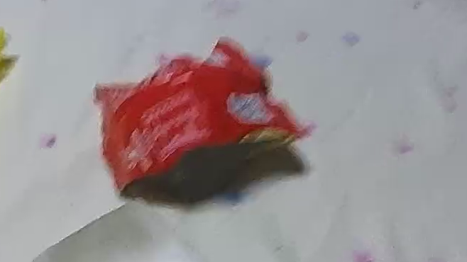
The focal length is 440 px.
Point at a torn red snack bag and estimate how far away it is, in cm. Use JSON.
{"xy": [179, 132], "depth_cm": 17.8}
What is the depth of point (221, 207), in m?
0.20
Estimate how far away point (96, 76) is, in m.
0.25
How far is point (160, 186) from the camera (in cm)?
20.2
